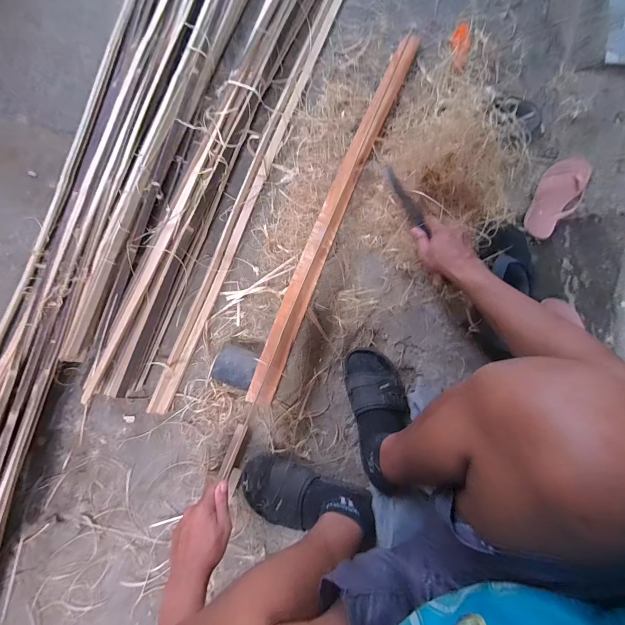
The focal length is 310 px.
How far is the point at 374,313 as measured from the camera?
2.211 feet

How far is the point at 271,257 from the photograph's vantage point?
0.699m

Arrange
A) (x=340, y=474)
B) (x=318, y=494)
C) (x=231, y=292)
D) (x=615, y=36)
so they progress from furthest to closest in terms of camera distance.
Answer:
(x=615, y=36)
(x=231, y=292)
(x=340, y=474)
(x=318, y=494)

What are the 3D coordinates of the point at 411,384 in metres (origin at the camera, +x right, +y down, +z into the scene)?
(0.210, 0.154, 0.655)

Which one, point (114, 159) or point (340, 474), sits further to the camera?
point (114, 159)

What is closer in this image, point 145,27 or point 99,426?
point 99,426

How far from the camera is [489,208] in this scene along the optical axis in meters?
0.682

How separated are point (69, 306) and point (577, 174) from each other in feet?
3.791

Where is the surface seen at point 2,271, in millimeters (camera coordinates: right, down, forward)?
(-695, -92, 697)

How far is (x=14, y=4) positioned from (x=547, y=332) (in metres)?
1.477

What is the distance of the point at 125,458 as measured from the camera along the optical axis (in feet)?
2.057

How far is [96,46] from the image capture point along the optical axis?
2.674 feet

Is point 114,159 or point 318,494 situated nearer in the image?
point 318,494

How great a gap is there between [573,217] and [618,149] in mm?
201

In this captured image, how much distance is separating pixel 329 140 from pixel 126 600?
1.018 m

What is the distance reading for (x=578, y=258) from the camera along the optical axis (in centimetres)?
70.0

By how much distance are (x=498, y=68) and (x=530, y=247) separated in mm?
500

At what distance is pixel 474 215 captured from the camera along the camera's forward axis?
67.4 centimetres

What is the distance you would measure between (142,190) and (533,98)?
3.257 ft

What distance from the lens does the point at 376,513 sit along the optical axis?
0.567 m

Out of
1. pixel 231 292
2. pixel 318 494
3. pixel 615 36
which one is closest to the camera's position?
pixel 318 494

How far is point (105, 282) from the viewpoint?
0.625 m

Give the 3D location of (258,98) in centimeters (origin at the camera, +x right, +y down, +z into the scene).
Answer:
(-12.9, -51.4, 73.4)
